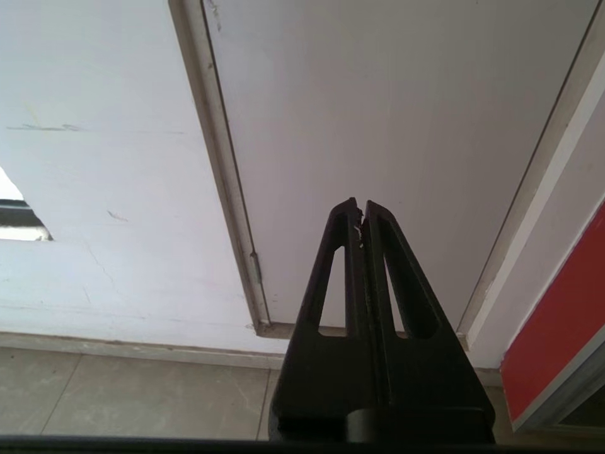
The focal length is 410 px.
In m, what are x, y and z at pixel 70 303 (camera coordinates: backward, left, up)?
(-1.101, 0.606, -0.200)

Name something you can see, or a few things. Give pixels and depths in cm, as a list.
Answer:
- white panel (392, 126): 63.5 cm

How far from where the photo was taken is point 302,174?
729 mm

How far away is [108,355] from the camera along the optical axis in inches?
50.41

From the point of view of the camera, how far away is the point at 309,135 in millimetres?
667

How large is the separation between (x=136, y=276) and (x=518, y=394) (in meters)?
0.93

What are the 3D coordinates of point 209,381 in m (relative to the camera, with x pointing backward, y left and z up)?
(-1.213, 0.273, -0.451)

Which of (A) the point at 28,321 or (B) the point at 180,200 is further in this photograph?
(A) the point at 28,321

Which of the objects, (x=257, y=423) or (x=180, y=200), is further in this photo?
(x=257, y=423)

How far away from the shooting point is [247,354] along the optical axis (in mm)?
1193

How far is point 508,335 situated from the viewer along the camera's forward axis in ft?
3.15

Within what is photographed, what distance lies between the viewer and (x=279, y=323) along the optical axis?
3.678ft

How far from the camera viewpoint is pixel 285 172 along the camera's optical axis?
73.1cm

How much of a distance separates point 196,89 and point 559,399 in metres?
0.88

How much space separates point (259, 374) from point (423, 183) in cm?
79.8

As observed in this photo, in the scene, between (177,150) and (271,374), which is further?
(271,374)

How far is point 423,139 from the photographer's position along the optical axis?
0.65 m

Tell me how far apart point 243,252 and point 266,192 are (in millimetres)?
194
